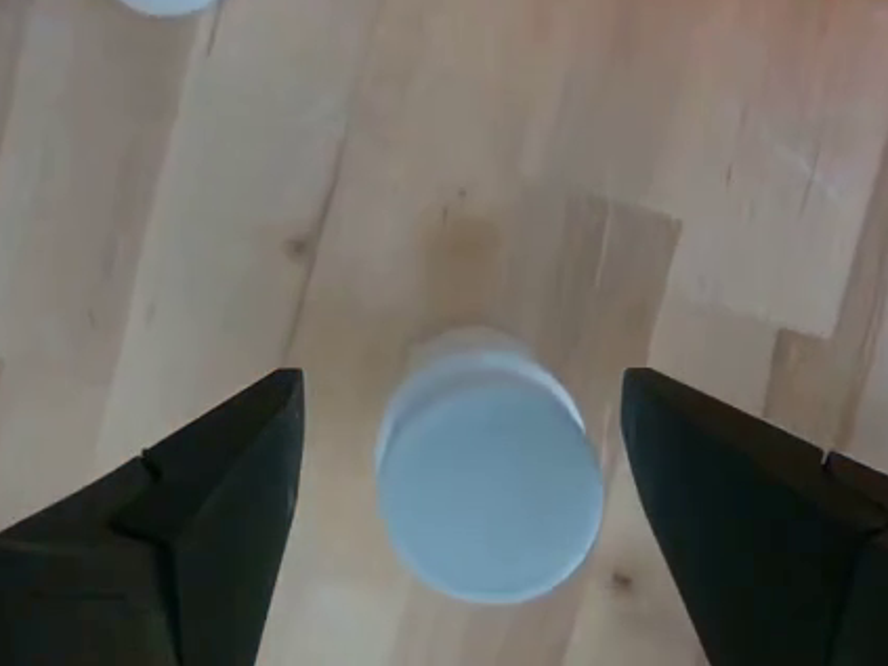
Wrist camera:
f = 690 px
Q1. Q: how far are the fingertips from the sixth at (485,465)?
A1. 0.011 m, roughly.

